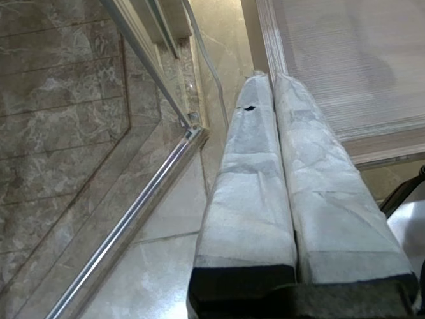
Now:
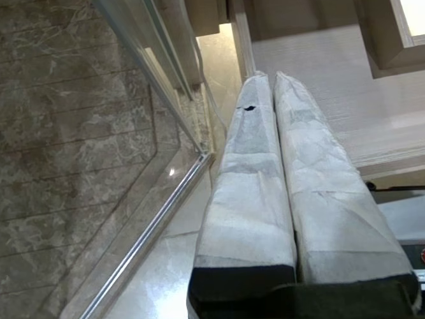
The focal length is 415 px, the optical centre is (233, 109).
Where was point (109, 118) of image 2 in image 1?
[67, 83]
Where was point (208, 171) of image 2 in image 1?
[199, 154]
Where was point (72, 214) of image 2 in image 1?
[15, 210]
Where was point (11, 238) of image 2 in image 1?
out of view
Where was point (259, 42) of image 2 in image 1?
out of view
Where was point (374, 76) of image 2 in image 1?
out of view
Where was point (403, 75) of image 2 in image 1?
out of view
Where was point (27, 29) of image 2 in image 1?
out of view
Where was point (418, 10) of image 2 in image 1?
out of view
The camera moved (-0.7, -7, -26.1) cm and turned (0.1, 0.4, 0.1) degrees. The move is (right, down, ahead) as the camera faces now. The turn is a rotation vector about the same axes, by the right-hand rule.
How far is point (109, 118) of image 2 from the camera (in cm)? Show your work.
In image 1: (67, 83)
Lens distortion: small
Corrected for the turn = (67, 83) rotated by (-0.1, -0.4, -0.1) degrees = (64, 84)
Disparity in x = 64 − 109 = -45 px
Pixels from centre = 64 − 233 = -169 px
Depth = (focal length × move right − pixels from centre × move ahead) / disparity = (415 × (-0.7) − (-169) × (-26.1)) / (-45) = (-290.5 − 4410.9) / (-45) = -4701.4 / (-45) = 104.5 cm
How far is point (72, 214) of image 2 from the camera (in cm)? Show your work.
In image 1: (15, 210)
Lens distortion: small
Corrected for the turn = (15, 210) rotated by (-0.1, -0.4, -0.1) degrees = (11, 212)
Disparity in x = 11 − 72 = -61 px
Pixels from centre = 11 − 233 = -222 px
Depth = (focal length × move right − pixels from centre × move ahead) / disparity = (415 × (-0.7) − (-222) × (-26.1)) / (-61) = (-290.5 − 5794.2) / (-61) = -6084.7 / (-61) = 99.7 cm
